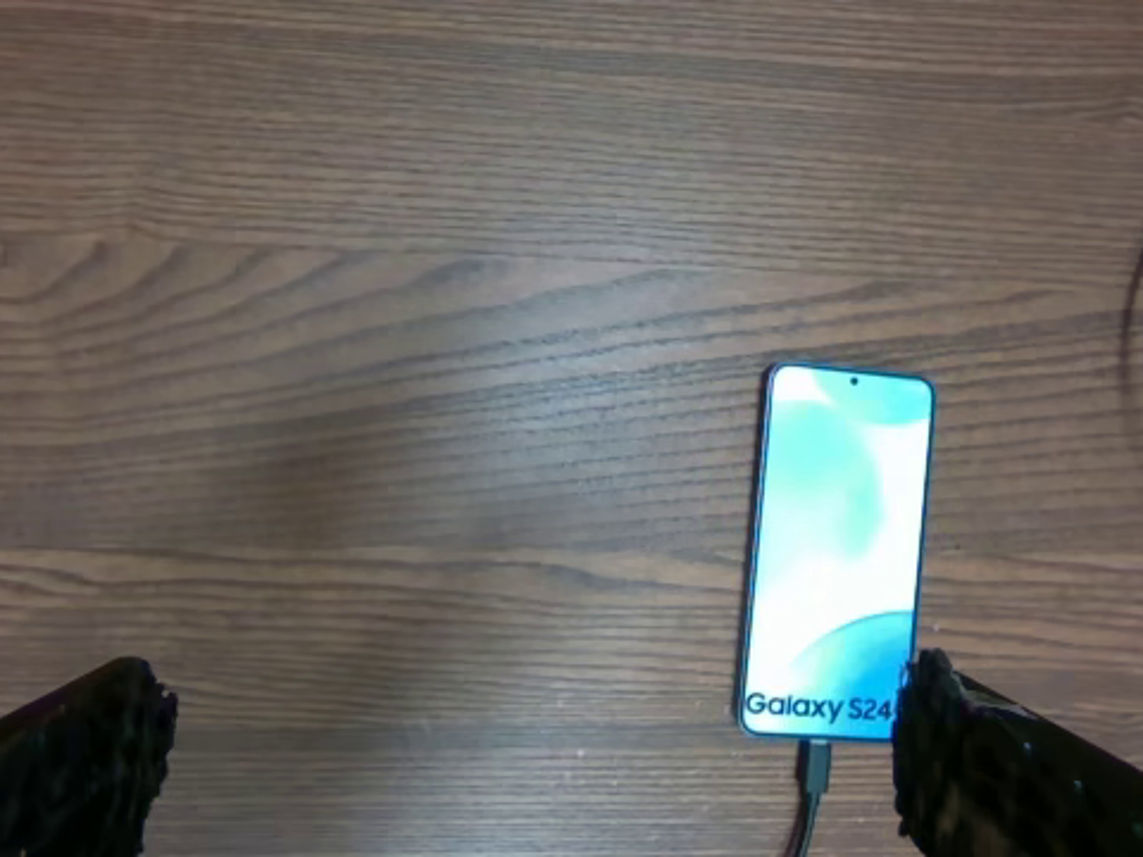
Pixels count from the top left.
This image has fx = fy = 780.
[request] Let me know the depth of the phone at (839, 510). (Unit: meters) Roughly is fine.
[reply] 0.33 m
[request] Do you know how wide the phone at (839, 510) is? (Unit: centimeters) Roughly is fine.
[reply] 8 cm
